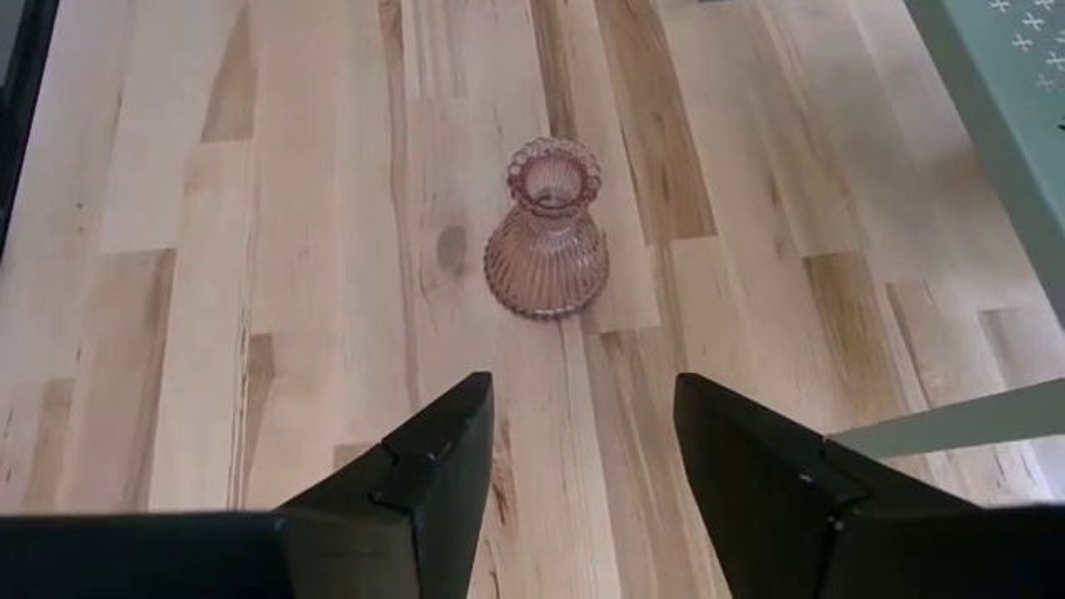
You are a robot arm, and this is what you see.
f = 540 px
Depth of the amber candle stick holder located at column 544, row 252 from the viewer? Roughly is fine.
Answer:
10 inches
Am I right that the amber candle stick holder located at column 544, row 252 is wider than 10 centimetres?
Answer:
No
